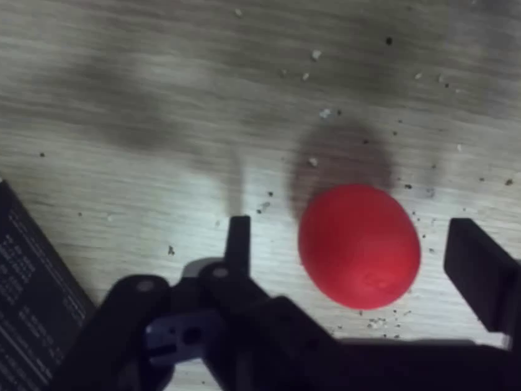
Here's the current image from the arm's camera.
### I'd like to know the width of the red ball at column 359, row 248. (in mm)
39 millimeters.

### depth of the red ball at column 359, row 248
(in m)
0.147 meters.

